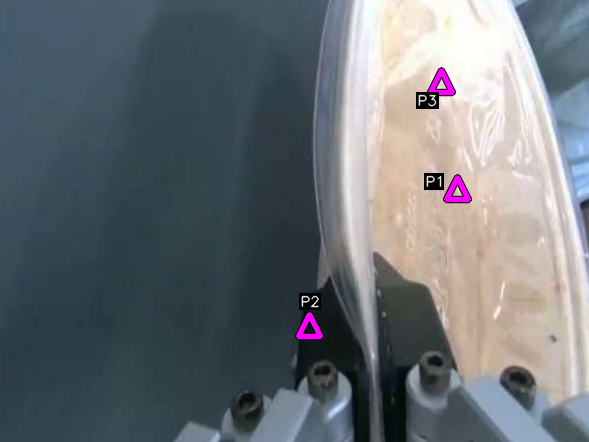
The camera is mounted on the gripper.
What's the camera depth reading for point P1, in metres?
~0.188 m

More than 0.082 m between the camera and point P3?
yes

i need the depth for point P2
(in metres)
~0.118 m

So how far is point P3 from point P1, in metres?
~0.040 m

